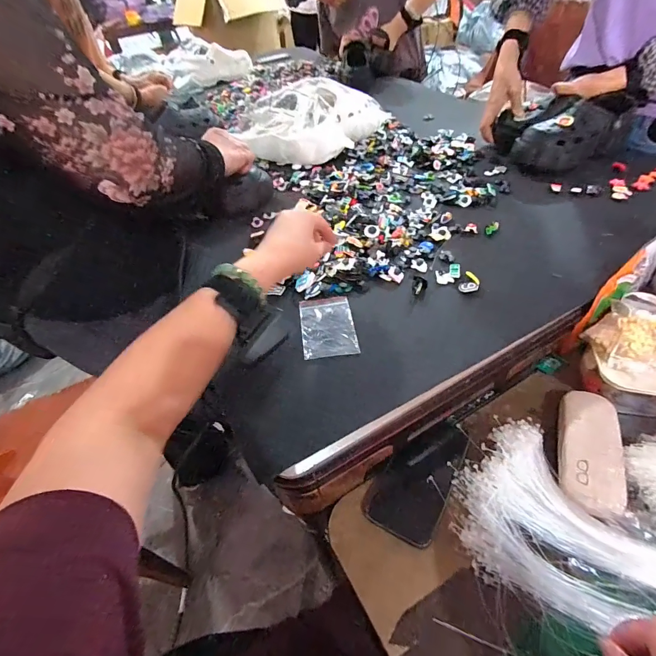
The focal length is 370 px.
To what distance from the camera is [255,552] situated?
1.007 meters

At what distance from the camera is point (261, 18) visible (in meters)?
2.271

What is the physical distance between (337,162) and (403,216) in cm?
29.4

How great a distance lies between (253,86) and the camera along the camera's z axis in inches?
53.26

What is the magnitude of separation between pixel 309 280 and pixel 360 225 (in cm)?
15.8

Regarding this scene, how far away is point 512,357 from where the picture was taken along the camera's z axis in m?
0.477

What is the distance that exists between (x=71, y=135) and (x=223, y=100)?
107.9cm

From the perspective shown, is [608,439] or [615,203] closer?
[608,439]

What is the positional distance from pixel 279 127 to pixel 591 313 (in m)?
0.708

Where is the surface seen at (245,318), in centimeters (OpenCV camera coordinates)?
(-8.6, -1.0, 38.3)

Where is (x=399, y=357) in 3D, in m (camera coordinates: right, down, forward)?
(0.090, 0.037, 0.459)

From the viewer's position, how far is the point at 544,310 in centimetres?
48.5

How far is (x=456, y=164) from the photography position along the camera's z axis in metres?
0.788

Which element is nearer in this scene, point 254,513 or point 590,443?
point 590,443

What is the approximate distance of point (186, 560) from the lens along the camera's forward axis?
1.037m

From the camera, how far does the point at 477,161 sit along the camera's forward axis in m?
0.793

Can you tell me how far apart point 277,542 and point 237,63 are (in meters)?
1.756

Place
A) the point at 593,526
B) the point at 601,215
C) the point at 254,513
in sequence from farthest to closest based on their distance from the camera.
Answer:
1. the point at 254,513
2. the point at 601,215
3. the point at 593,526

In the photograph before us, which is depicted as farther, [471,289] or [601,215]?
[601,215]

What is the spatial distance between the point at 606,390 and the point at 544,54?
133.8 centimetres

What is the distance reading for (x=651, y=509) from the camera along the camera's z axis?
0.387 m

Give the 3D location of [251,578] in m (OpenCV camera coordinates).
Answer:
(-0.202, 0.665, 0.972)

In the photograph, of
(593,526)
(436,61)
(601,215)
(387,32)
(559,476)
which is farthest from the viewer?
(436,61)
